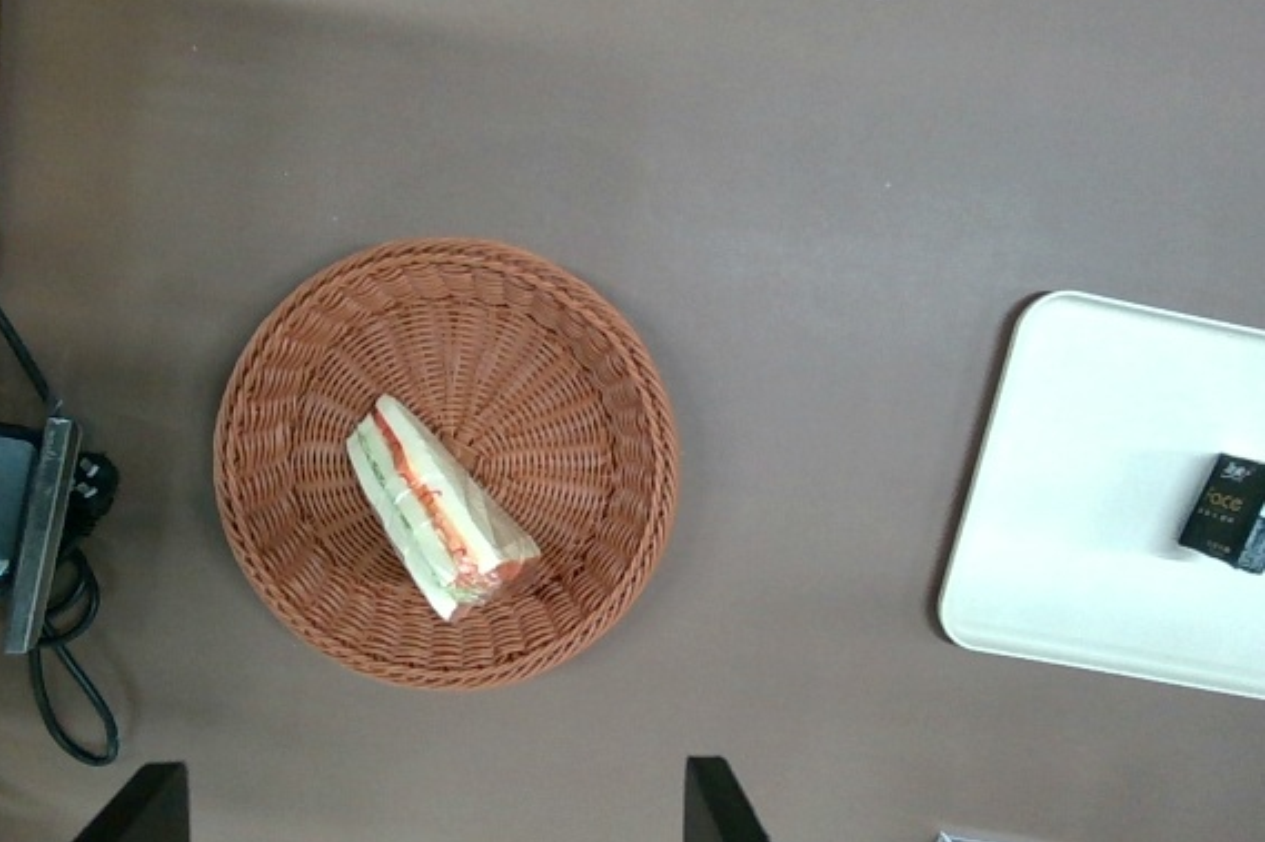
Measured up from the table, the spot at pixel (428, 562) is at 10.5 cm.
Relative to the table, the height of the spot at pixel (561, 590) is 2.3 cm.
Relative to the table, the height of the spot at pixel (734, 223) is 0.0 cm.
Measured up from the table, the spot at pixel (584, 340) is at 2.7 cm.
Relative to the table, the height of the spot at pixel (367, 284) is 3.1 cm.
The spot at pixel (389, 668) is 5.6 cm above the table.
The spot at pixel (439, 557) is 10.8 cm above the table.
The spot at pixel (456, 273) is 2.9 cm above the table.
